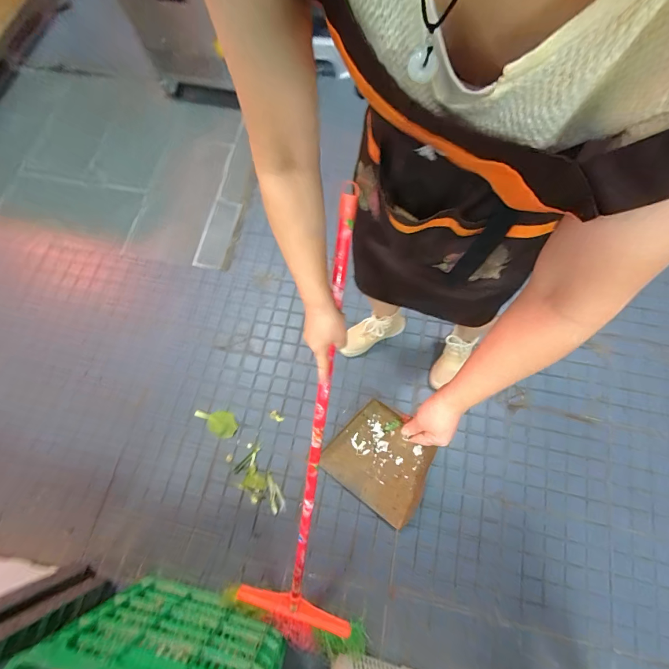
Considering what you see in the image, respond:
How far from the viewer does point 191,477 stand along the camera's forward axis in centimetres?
110.0

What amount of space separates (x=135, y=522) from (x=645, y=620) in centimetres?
151.4

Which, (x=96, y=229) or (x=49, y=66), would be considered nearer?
(x=96, y=229)

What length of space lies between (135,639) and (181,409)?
61.7cm

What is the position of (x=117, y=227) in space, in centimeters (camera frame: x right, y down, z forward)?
(-93.1, -45.8, 144.7)

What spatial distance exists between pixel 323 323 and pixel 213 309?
933mm

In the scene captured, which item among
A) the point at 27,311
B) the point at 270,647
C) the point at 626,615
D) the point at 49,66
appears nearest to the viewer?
the point at 270,647

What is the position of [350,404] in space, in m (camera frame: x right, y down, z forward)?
(0.054, 0.239, 1.154)

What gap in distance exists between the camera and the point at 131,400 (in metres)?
1.209

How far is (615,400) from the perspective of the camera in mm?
1136

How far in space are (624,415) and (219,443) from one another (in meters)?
1.343

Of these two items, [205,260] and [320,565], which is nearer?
[320,565]

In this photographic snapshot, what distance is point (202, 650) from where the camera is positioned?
720 mm

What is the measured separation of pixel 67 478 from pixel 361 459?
966mm

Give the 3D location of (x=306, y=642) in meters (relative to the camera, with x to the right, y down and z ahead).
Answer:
(-0.072, 0.791, 0.868)

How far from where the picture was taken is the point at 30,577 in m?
1.048

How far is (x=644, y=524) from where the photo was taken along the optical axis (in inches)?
39.82

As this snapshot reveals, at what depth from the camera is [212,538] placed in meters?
1.035

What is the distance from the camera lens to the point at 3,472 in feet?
3.643

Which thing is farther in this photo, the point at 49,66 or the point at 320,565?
the point at 49,66

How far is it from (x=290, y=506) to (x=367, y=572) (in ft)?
0.944

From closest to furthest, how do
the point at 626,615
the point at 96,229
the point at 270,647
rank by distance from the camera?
1. the point at 270,647
2. the point at 626,615
3. the point at 96,229

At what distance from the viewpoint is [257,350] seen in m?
1.258
